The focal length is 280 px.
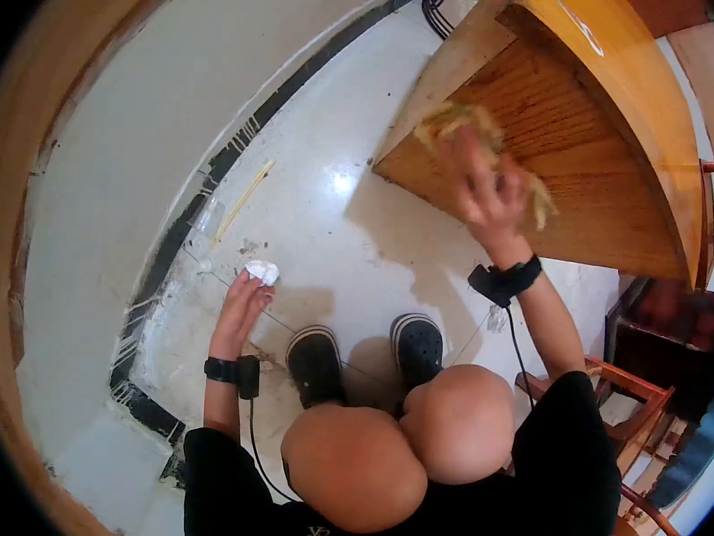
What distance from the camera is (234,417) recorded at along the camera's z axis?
372 mm

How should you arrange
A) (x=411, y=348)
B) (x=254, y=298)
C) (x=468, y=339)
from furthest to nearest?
1. (x=468, y=339)
2. (x=411, y=348)
3. (x=254, y=298)

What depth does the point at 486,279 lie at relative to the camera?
1.104ft

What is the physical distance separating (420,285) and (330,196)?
274 mm

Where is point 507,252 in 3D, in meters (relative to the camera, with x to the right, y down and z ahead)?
(0.181, -0.017, 0.296)

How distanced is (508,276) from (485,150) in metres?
0.178

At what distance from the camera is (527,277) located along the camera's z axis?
29.9cm

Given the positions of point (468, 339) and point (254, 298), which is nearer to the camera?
point (254, 298)

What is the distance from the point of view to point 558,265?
0.720 m

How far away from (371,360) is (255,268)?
0.330m

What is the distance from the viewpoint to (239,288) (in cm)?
40.8

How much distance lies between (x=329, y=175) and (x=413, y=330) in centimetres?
36.2

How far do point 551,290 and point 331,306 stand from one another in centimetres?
41.9

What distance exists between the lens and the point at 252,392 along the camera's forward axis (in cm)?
38.1

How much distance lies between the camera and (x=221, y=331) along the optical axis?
387 mm

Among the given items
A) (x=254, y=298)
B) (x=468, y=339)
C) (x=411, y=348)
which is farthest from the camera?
(x=468, y=339)

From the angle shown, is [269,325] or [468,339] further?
[468,339]

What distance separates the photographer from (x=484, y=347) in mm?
655

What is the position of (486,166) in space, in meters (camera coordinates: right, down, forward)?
(0.116, -0.091, 0.215)

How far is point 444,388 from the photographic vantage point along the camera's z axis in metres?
0.212

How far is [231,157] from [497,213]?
0.489m

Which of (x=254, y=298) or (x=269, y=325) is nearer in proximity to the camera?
(x=254, y=298)

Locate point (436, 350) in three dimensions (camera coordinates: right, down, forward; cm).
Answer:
(17.1, 18.2, 56.3)
